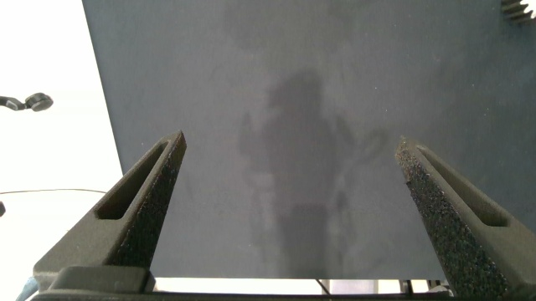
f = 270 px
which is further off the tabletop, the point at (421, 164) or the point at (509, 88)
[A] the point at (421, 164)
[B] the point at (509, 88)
A
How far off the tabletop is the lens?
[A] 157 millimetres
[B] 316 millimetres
B
